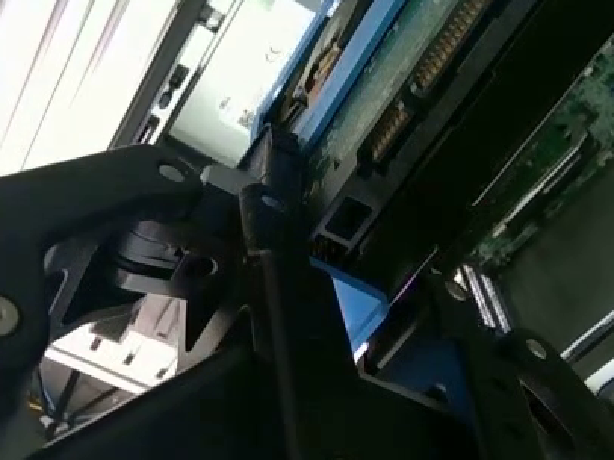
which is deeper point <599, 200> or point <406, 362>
point <599, 200>
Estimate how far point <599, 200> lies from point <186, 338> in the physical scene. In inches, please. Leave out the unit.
18.4
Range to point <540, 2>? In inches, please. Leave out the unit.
4.1
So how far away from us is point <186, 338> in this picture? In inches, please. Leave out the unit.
4.2
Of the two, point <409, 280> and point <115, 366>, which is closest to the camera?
point <409, 280>
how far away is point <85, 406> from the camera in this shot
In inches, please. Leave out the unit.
62.1
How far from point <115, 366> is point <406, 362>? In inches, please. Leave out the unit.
24.2
